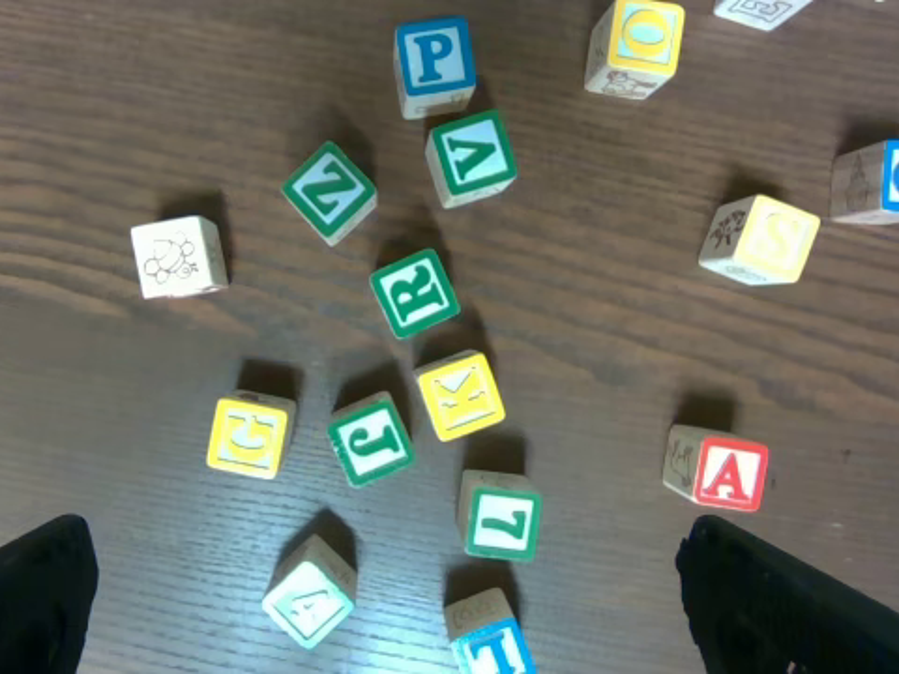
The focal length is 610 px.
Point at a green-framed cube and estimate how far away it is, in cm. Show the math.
Position in the image: (330, 193)
Edge pixels: (302, 165), (359, 222)
Span in pixels = sqrt((359 - 302)**2 + (222 - 165)**2) = 81 px
Actual span ~ 3.3 cm
Depth = focal length * actual span / span in pixels = 610 * 3.3 / 81 = 24.9 cm
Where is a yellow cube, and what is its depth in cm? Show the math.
Position in the image: (456, 380)
Edge pixels: (447, 359), (474, 431)
Span in pixels = sqrt((474 - 447)**2 + (431 - 359)**2) = 77 px
Actual span ~ 3.2 cm
Depth = focal length * actual span / span in pixels = 610 * 3.2 / 77 = 25.4 cm
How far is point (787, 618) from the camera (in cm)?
6.9
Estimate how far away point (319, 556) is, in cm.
26.8
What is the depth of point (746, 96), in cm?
28.3
